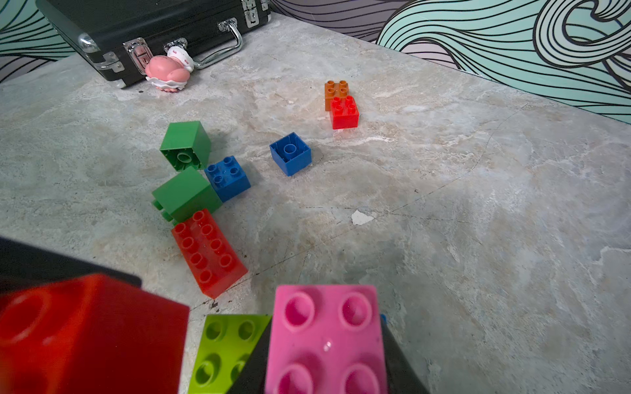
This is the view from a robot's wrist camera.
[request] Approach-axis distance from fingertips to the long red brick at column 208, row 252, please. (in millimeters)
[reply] 77 millimeters
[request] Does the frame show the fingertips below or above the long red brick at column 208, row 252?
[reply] below
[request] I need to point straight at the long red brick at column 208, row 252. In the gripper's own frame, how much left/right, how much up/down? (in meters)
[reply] 0.092 meters left, 0.031 meters down
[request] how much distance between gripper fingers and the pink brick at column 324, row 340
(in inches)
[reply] 1.4 inches
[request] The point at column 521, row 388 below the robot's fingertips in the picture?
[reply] yes
